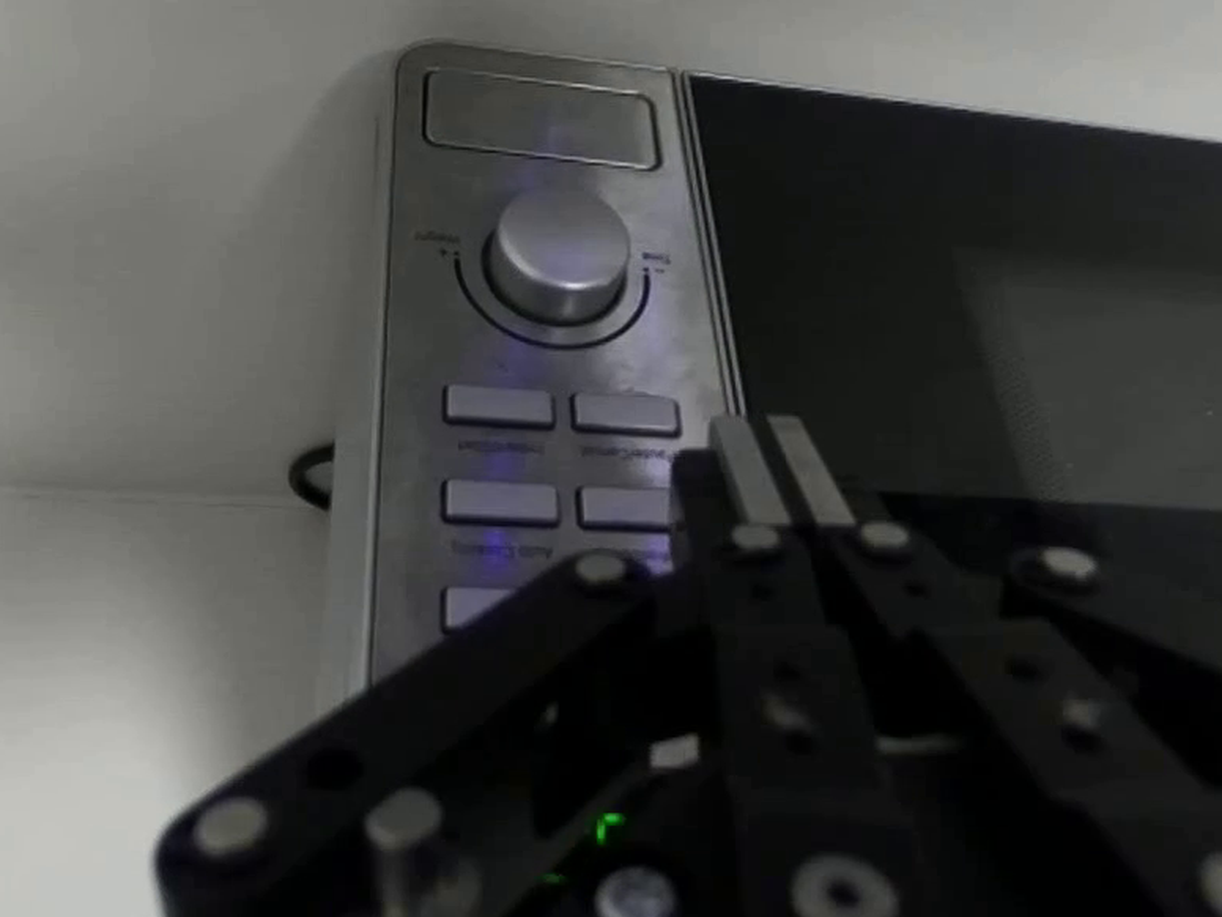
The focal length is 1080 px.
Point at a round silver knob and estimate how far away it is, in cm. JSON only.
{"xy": [555, 254], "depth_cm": 23.3}
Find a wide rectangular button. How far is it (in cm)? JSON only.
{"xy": [477, 503], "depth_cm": 20.9}
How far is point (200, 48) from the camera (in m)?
0.292
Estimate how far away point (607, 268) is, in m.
0.233
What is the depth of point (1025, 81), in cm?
31.4
